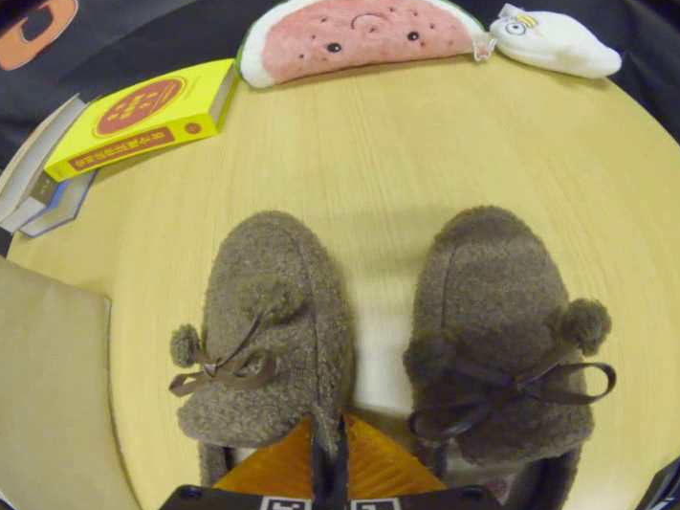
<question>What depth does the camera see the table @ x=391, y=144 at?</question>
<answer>Roughly 256 millimeters from the viewpoint.</answer>
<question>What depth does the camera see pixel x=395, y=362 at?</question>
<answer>Roughly 172 millimeters from the viewpoint.</answer>
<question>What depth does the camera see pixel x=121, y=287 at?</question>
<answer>Roughly 231 millimeters from the viewpoint.</answer>
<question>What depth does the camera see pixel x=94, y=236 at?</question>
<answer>Roughly 275 millimeters from the viewpoint.</answer>
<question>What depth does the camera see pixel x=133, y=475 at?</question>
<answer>Roughly 141 millimeters from the viewpoint.</answer>
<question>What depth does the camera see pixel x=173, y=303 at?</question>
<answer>Roughly 214 millimeters from the viewpoint.</answer>
